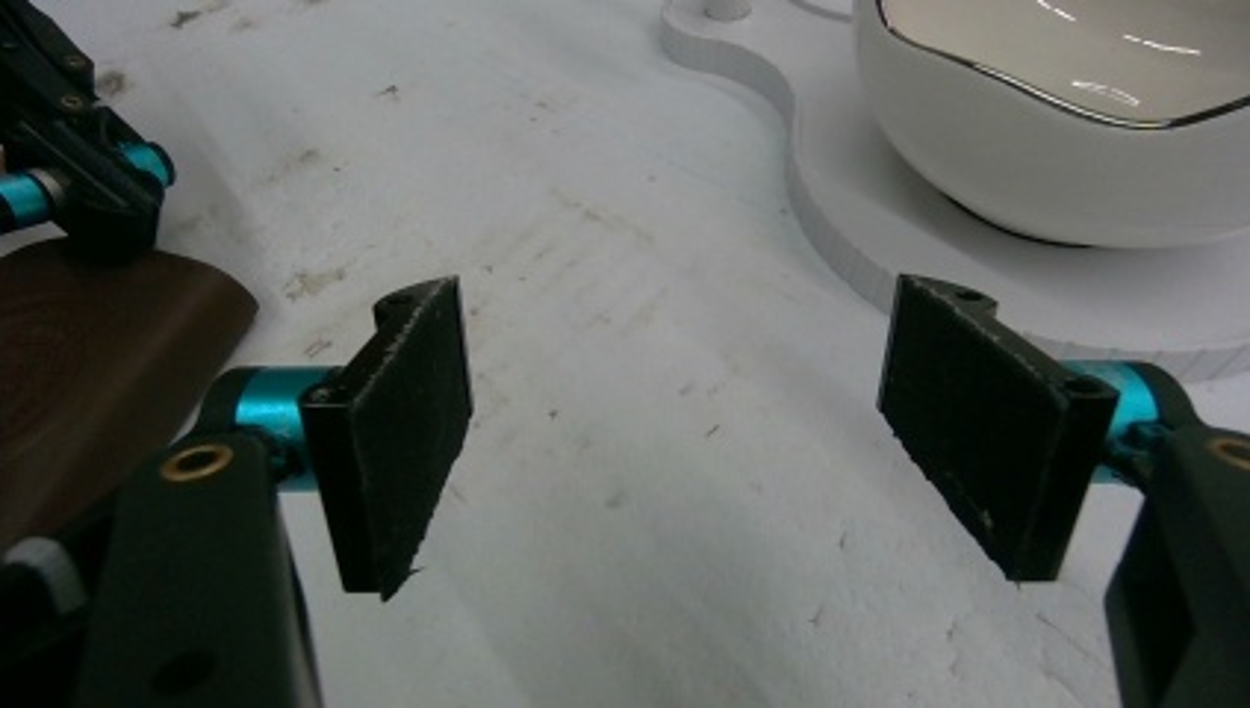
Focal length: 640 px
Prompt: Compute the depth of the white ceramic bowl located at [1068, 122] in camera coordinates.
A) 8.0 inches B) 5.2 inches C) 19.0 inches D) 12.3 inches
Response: B

